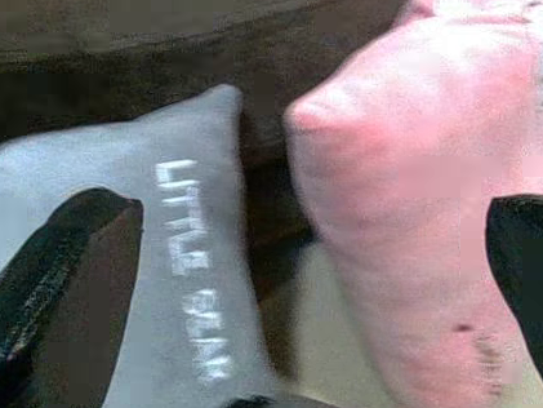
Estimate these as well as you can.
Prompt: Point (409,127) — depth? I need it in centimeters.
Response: 27.9 cm.

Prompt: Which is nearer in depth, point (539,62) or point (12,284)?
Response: Point (12,284).

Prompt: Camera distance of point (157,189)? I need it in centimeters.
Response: 33.7 cm.

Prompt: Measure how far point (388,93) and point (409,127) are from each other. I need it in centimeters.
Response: 2.2 cm.

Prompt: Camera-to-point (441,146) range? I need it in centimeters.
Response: 29.3 cm.

